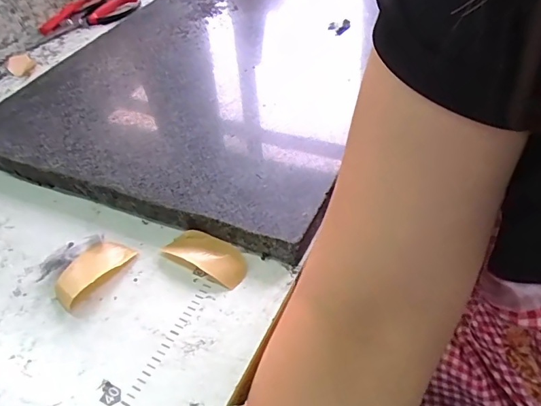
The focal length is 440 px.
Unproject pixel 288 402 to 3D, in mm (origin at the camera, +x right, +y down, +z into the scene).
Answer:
(9, 108, 238)

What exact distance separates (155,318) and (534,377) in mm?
292

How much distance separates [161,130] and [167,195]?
3.61 inches

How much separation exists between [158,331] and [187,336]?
2.1 cm

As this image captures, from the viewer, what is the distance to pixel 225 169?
0.370 metres

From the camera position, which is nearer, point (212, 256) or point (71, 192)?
point (212, 256)

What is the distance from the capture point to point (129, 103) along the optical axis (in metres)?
0.457

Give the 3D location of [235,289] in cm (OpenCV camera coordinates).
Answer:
(-2.5, 6.0, 30.7)

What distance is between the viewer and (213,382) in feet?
0.857

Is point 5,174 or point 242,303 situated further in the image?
point 5,174

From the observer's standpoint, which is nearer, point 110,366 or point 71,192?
point 110,366

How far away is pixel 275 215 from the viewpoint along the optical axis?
0.328 meters

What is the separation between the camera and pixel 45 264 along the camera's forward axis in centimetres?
32.2

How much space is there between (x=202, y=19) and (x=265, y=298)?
1.463 ft

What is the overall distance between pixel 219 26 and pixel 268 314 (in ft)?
1.424

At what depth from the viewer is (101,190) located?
1.191 feet

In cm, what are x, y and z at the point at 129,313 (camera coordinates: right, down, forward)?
(-9.7, 7.6, 29.8)

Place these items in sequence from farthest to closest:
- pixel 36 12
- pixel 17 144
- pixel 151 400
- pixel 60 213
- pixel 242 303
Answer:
pixel 36 12
pixel 17 144
pixel 60 213
pixel 242 303
pixel 151 400

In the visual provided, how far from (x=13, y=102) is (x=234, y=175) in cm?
29.5

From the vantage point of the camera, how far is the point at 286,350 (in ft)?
0.822

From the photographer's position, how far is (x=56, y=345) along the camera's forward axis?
0.283 m

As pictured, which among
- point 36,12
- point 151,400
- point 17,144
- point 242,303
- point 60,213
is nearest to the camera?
point 151,400

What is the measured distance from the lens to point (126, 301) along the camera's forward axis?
0.305 meters
